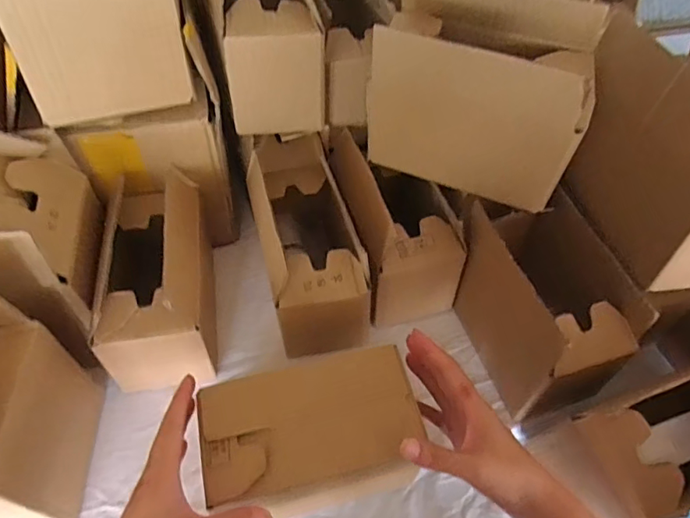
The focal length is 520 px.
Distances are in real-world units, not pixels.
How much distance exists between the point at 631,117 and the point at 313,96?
0.939 feet

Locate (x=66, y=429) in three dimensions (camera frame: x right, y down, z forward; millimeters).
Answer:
(-246, 150, 456)

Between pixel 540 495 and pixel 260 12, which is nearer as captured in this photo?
pixel 540 495

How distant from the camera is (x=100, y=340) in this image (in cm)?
45.9

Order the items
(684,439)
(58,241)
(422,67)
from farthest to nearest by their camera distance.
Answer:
(684,439)
(58,241)
(422,67)

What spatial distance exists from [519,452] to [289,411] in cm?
18.2

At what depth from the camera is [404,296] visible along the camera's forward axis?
22.44 inches

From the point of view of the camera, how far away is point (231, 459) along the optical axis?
15.46 inches

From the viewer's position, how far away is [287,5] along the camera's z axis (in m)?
0.489

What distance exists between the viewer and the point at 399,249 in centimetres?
52.5

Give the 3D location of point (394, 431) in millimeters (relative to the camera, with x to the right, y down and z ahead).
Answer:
(40, 137, 410)

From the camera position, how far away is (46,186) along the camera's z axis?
1.523 ft

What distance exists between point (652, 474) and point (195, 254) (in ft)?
1.437

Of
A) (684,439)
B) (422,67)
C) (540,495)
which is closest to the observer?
(540,495)

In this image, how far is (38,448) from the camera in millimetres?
407

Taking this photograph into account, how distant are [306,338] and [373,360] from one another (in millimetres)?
117

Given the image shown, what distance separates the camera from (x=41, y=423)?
413 millimetres

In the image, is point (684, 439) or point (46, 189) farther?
point (684, 439)

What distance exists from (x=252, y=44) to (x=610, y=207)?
0.355m

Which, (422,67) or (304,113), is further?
(304,113)

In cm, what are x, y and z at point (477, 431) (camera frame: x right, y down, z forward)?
(10.1, 13.1, 39.2)

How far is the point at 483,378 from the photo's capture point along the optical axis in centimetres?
56.6

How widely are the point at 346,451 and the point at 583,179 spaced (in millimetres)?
325
